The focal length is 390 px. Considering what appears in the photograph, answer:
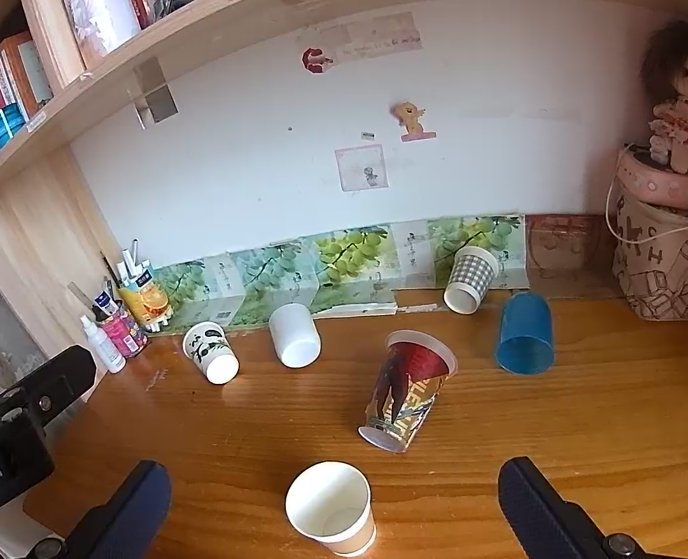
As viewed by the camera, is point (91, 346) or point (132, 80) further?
point (91, 346)

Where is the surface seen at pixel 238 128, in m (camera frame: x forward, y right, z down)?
(0.580, -0.164, -0.245)

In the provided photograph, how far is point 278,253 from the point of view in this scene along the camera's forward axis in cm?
70.0

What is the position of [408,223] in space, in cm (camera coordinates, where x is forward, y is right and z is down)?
(61.7, 10.1, -9.0)

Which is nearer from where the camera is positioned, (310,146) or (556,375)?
(556,375)

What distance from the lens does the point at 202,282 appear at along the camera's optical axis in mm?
776

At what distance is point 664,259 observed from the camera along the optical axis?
1.271 feet

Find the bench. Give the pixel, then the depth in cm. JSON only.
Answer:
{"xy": [617, 440], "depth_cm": 31.9}

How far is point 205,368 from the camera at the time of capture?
0.535m

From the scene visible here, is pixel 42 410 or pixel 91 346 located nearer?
pixel 42 410

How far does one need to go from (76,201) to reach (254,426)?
23.18 inches

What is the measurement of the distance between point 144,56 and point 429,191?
434 mm

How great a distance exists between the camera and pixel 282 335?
54.2 cm

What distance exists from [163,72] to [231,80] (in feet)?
0.434

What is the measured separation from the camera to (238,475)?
413 mm

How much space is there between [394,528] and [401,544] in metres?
0.019

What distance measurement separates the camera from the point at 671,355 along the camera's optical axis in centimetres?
37.9

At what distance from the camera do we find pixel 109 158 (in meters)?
0.643
